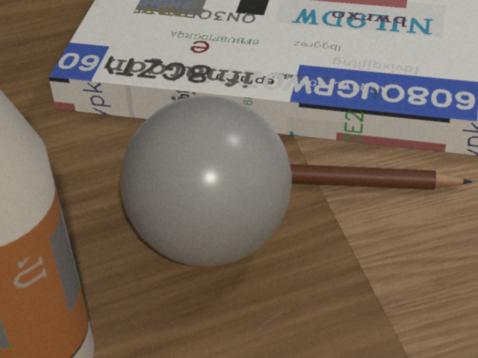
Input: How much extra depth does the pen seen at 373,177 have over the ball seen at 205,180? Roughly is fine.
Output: The pen seen at 373,177 is farther from the camera than the ball seen at 205,180 by 7 cm.
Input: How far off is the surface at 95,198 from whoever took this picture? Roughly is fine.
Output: The surface at 95,198 is at a depth of 39 cm.
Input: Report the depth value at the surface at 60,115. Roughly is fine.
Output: The distance from the camera to the surface at 60,115 comes out to 43 cm.
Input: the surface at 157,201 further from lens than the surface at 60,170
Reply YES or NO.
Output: NO
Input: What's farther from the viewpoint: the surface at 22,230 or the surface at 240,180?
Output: In this photo, of the surface at 22,230 and the surface at 240,180, the more distant one is the surface at 240,180.
